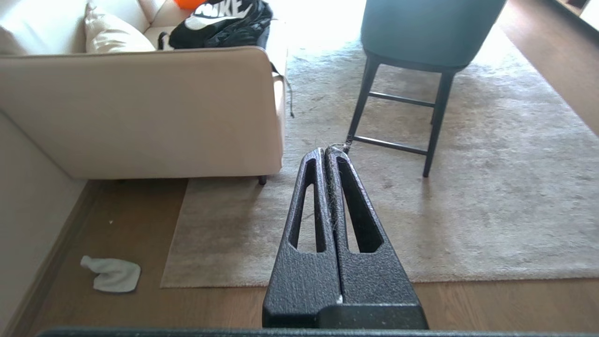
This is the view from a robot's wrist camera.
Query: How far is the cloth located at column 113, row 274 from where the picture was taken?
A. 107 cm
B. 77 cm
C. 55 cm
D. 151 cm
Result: A. 107 cm
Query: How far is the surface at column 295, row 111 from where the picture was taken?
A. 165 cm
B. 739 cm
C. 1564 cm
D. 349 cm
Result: A. 165 cm
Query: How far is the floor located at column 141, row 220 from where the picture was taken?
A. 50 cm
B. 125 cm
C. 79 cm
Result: B. 125 cm
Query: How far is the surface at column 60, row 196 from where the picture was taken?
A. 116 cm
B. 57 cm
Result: A. 116 cm
